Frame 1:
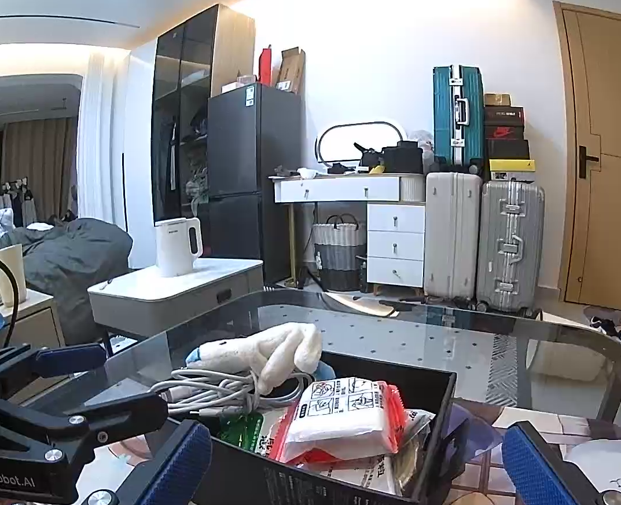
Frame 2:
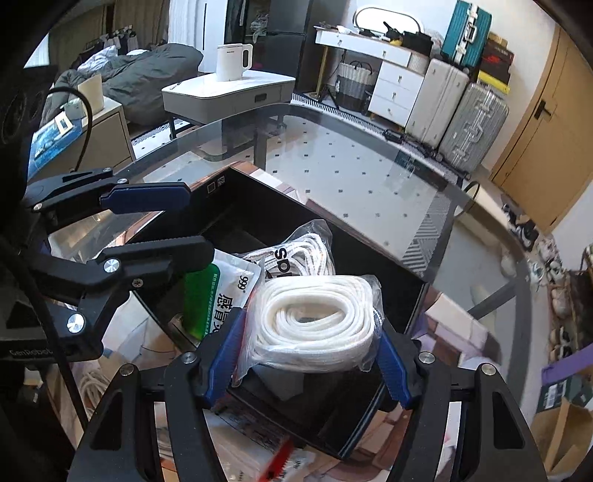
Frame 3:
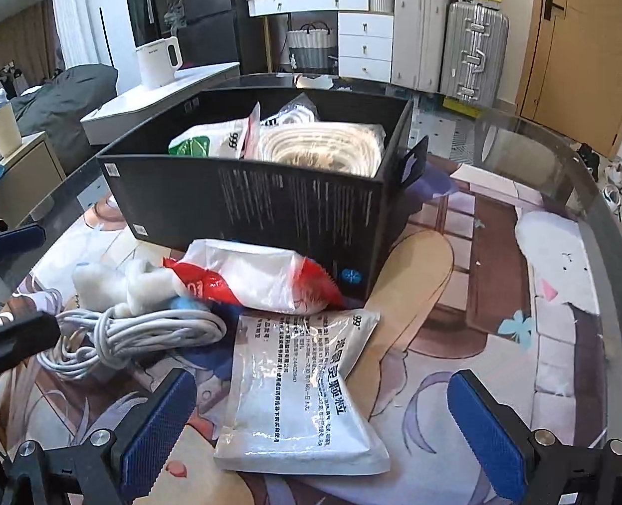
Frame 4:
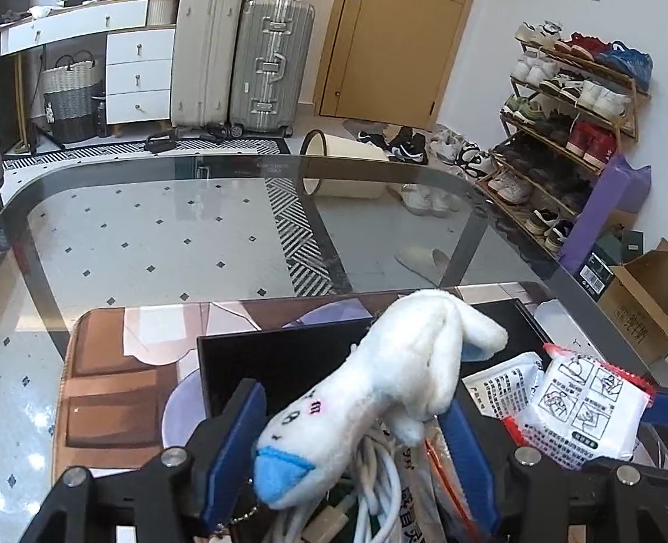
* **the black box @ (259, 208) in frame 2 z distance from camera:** 178 mm
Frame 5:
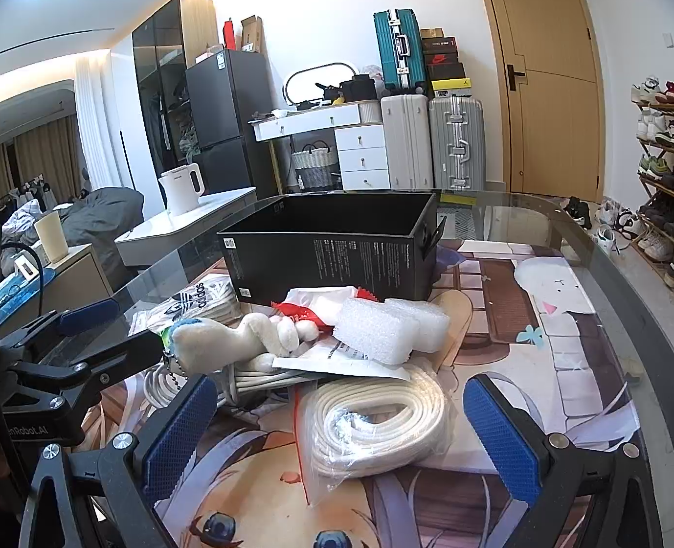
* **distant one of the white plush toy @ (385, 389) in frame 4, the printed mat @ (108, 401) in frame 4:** the printed mat
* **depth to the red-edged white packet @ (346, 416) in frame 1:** 152 mm
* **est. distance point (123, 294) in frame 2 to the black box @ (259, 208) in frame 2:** 127 mm
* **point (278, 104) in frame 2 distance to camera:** 472 mm
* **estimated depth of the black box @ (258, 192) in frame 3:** 132 mm
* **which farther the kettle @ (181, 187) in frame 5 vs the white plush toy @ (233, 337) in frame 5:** the kettle
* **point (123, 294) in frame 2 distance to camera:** 70 mm
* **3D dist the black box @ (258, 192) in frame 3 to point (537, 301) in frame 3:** 174 mm
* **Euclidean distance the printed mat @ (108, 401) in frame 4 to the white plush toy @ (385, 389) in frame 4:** 169 mm
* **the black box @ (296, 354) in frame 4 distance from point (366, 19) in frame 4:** 2369 mm
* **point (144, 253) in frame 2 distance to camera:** 78 mm
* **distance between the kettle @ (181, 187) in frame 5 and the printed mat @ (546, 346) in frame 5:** 1458 mm
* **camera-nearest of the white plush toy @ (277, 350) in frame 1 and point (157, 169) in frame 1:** the white plush toy @ (277, 350) in frame 1
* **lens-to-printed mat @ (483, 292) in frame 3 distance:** 160 mm
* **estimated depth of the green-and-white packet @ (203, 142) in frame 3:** 178 mm
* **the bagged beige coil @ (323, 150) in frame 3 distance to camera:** 163 mm
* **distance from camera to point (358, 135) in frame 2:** 436 mm
